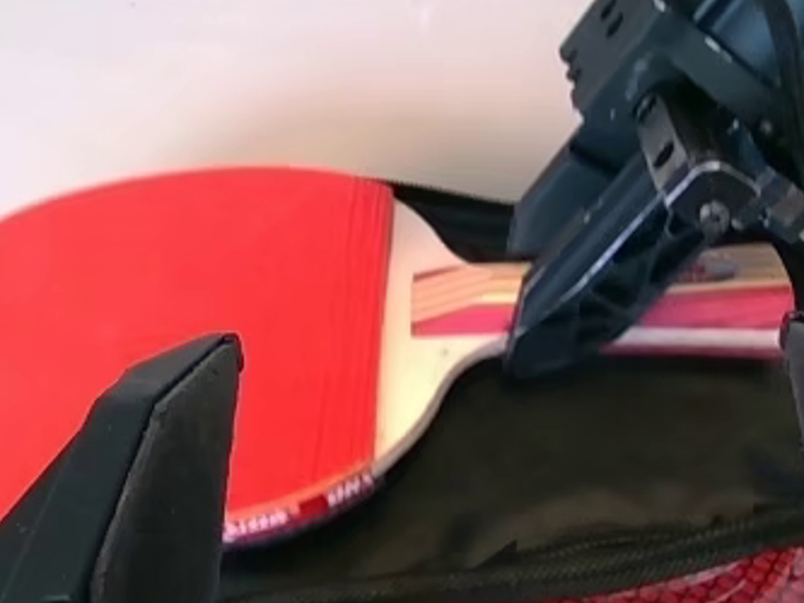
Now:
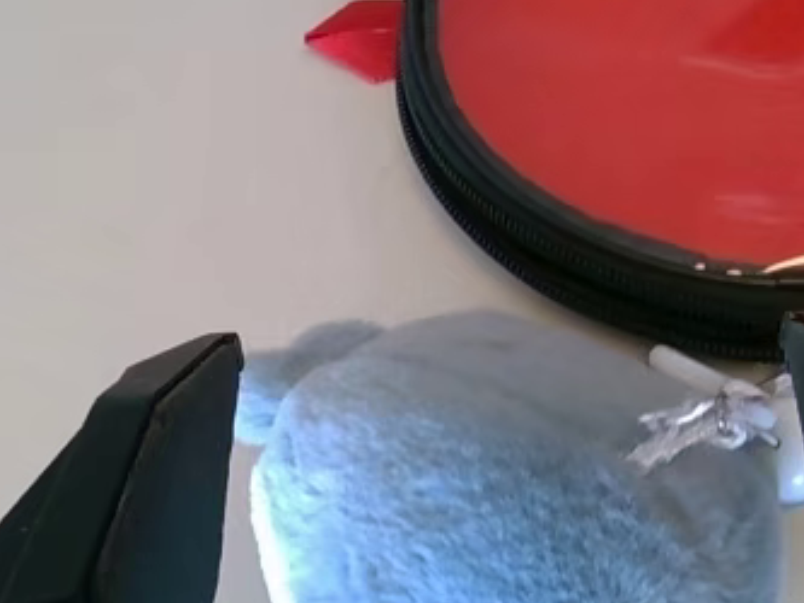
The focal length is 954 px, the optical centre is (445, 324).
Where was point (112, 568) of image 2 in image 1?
on the gripper
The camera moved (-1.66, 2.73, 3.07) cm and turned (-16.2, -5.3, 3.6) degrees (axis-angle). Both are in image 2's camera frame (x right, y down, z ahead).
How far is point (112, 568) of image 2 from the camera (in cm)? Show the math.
In image 1: it moves with the camera, so can't triangulate
Depth ≈ 8.0 cm
